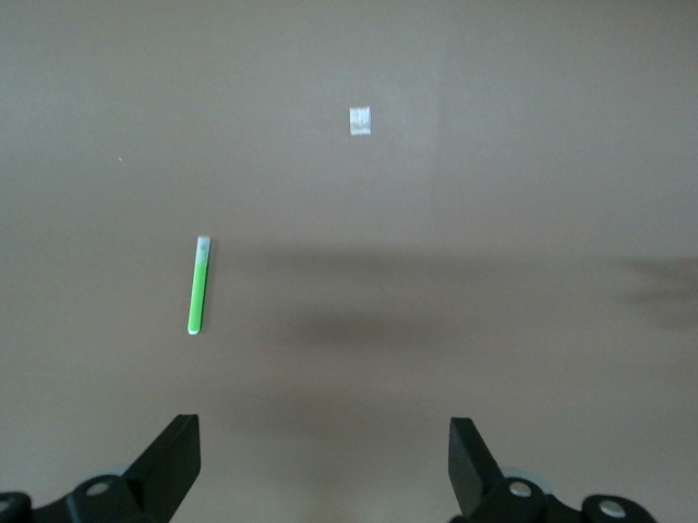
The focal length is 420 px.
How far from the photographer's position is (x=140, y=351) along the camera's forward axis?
1.906 ft

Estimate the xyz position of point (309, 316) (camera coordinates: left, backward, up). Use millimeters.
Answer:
(57, -554, -66)

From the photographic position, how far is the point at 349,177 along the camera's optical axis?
1.682 ft

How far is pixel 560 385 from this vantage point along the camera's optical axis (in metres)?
0.549

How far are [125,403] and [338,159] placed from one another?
45.7cm

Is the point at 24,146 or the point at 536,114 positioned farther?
the point at 24,146

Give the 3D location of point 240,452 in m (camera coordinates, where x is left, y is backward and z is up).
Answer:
(0.161, -0.604, -0.269)

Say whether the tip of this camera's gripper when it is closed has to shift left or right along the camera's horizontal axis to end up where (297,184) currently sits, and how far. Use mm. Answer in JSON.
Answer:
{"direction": "left", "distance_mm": 57}

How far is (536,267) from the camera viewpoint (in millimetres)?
520

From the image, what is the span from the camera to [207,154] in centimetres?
51.9

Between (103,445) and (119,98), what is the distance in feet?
1.600

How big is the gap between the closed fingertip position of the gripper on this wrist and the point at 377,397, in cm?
42.5

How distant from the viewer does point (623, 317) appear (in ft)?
1.723

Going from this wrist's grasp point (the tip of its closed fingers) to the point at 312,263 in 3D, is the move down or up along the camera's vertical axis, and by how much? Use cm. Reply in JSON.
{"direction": "up", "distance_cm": 6.6}

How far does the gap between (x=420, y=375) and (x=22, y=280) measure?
55.4 cm

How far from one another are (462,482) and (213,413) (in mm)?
535

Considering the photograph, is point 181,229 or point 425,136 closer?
point 425,136

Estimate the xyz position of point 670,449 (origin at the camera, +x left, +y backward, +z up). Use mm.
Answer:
(-421, -556, -244)

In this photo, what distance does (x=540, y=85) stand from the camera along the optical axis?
1.563 feet

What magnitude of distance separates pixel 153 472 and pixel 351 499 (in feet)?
1.869

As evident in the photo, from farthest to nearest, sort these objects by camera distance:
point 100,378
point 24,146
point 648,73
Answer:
1. point 100,378
2. point 24,146
3. point 648,73

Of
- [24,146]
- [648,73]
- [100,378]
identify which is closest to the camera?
[648,73]

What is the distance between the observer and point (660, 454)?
55.9cm

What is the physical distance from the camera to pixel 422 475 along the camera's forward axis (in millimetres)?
591

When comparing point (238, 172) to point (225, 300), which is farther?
point (225, 300)

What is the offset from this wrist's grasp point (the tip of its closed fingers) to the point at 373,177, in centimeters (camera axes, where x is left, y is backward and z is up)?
(-3.6, -34.7, 17.0)

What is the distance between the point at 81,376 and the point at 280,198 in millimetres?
388
